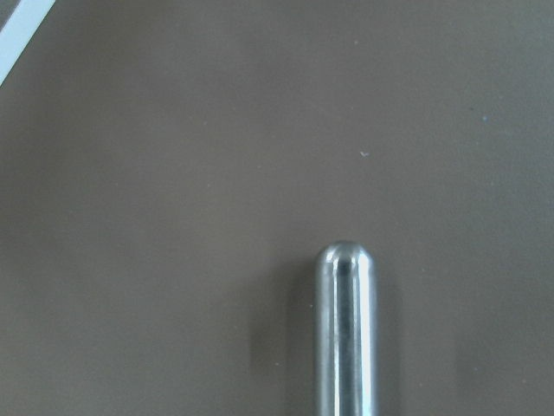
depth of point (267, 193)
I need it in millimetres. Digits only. 176
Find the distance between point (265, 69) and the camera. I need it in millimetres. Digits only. 179
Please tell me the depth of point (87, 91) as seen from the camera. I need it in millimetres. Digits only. 188
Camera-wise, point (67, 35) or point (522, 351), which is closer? point (522, 351)
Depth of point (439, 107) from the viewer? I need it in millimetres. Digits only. 170
